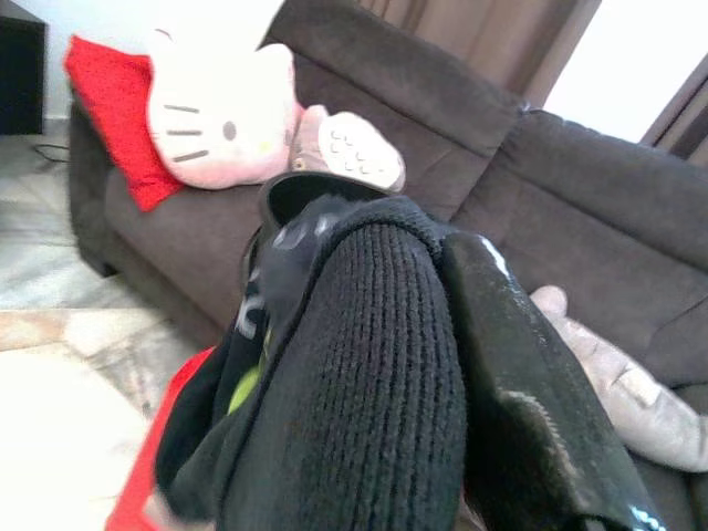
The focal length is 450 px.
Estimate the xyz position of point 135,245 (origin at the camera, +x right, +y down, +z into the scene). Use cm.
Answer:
(-50.9, -4.1, 104.6)

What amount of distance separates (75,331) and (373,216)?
1.221 meters

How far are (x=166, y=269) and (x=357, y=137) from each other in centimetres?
53.7

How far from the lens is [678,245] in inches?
39.96

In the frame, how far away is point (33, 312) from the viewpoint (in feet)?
3.538

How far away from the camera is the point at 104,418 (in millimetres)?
939

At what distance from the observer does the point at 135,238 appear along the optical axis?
3.377ft

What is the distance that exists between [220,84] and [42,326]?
2.319 feet

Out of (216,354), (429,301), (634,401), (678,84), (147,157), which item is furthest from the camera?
(678,84)

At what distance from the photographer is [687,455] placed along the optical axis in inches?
30.12

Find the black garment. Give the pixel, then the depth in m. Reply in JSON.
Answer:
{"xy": [354, 365], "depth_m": 0.059}

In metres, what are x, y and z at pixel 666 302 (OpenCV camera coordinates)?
(0.717, 0.091, 1.021)

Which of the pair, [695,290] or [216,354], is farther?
[695,290]

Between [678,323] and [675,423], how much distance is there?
0.337 metres

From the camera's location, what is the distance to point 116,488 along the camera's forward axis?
84.4 centimetres

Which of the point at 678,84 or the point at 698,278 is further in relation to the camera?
the point at 678,84

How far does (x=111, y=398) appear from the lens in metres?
0.980

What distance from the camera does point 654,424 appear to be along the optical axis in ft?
2.494
